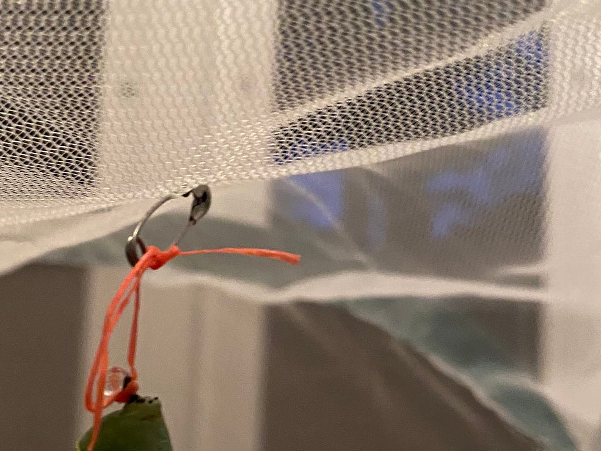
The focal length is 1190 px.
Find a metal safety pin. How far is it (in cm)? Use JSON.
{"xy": [193, 219], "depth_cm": 14.7}
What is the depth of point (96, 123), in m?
0.130
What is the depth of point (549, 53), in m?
0.127
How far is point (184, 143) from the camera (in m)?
0.130
